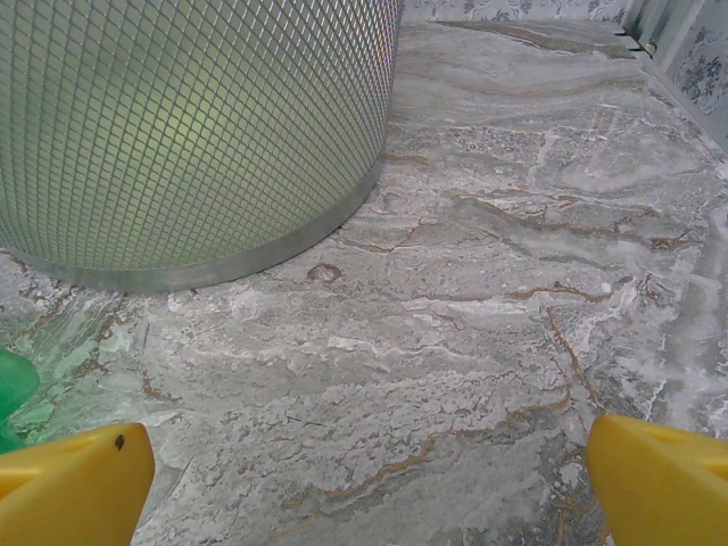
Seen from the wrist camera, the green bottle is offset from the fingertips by 4 inches to the left.
